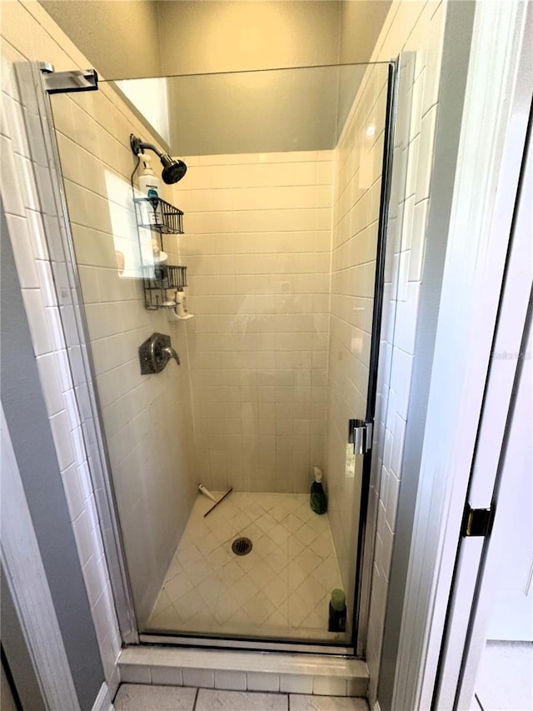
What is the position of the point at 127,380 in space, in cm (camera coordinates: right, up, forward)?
(-55, -10, 110)

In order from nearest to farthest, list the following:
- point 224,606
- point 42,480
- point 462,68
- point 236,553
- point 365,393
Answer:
1. point 462,68
2. point 42,480
3. point 365,393
4. point 224,606
5. point 236,553

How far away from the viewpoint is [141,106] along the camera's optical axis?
3.71 feet

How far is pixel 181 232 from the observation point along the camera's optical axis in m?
1.47

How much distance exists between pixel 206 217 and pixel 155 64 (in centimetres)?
70

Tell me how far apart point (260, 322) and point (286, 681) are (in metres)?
1.52

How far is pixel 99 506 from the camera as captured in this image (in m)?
0.94

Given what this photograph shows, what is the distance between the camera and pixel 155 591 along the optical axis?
4.18 ft

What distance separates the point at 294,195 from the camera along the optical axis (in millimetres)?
1522

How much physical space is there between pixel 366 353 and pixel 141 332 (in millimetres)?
922

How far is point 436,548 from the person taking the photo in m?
0.57

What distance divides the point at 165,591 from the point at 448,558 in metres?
1.33

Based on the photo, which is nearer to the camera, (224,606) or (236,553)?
(224,606)

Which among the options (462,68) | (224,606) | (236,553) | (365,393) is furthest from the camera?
(236,553)

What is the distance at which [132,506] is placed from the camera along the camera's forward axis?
112cm

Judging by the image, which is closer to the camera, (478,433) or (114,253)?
(478,433)

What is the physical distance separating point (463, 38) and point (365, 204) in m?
0.51

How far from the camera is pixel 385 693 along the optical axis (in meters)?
0.84

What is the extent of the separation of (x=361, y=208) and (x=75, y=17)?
1031 mm

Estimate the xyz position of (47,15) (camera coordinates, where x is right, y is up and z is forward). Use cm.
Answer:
(-56, 86, 71)

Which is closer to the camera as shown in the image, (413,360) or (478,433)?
(478,433)

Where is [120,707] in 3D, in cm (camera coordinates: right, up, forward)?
(-51, -122, 97)

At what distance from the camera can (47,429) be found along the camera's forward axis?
731mm
